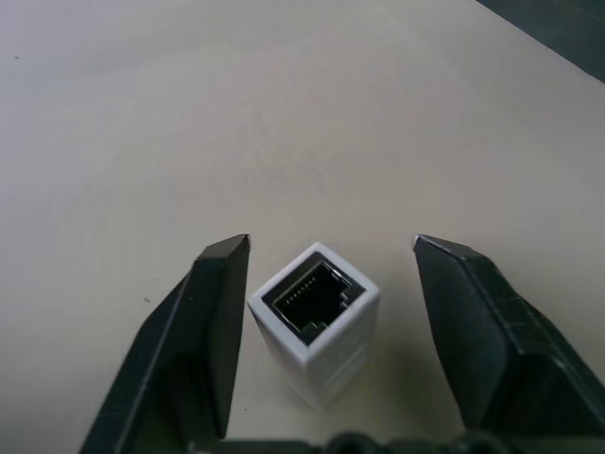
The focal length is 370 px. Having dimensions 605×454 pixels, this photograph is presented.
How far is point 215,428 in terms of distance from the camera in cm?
7.6

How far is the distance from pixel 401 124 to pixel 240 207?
0.07 m

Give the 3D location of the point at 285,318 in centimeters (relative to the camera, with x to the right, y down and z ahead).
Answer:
(-0.4, 1.9, 7.8)

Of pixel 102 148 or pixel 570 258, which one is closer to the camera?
pixel 570 258

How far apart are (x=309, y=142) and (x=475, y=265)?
0.301ft

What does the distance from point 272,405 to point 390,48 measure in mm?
172

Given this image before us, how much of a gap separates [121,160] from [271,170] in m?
0.06

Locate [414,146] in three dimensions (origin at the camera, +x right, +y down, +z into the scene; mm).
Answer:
(43, -31, 142)

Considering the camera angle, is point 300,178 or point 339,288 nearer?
point 339,288

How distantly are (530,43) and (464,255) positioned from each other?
15.9 centimetres

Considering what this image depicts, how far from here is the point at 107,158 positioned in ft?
0.50

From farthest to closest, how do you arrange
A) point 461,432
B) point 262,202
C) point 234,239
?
point 262,202
point 234,239
point 461,432

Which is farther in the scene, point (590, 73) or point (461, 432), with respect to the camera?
point (590, 73)

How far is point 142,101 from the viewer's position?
6.85 inches

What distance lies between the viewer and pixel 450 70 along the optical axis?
17.1cm

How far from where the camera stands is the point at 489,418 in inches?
2.68

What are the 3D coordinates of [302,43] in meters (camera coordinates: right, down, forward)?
(0.000, -0.097, 0.195)

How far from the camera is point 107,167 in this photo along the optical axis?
0.491 feet

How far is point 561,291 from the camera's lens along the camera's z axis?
3.87 inches

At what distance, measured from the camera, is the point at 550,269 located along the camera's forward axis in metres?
0.10

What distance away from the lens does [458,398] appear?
0.08 m

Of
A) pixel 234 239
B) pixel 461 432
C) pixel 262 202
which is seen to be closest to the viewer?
pixel 461 432

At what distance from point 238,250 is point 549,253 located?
8.9cm
